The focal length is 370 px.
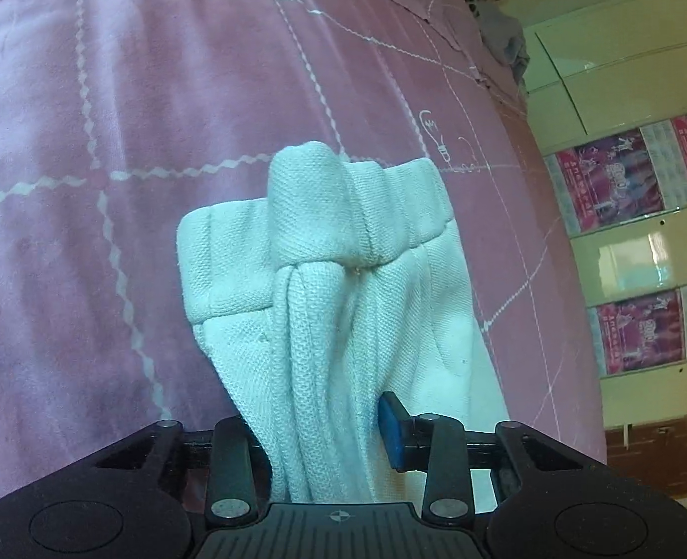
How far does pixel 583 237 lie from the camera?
145.1 cm

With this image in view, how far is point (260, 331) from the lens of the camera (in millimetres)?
114

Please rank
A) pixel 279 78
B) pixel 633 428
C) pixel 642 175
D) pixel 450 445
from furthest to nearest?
pixel 633 428
pixel 642 175
pixel 279 78
pixel 450 445

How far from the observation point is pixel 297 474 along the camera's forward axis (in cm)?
9.9

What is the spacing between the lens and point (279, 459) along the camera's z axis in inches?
3.86

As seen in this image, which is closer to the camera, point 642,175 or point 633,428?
point 642,175

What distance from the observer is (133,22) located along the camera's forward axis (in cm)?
12.6

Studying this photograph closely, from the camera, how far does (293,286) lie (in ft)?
0.370

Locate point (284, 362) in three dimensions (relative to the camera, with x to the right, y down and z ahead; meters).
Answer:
(-0.017, 0.024, 0.107)

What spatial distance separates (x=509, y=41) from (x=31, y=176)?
1073mm

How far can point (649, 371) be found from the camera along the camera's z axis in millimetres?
1372

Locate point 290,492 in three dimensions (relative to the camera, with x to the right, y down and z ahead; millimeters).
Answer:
(-16, 63, 98)

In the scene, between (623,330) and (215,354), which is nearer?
(215,354)

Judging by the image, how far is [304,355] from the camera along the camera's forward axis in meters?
0.106

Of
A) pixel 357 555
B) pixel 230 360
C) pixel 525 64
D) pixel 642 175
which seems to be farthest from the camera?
pixel 642 175

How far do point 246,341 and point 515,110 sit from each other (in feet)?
3.225

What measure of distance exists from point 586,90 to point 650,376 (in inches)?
55.37

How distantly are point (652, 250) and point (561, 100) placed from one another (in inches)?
30.99

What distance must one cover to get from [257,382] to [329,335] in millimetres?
26

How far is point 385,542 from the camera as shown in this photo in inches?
1.97

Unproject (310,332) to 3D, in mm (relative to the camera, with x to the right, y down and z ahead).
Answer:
(-10, 15, 108)

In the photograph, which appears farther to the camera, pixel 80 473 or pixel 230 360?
pixel 230 360

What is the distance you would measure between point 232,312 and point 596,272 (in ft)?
5.926
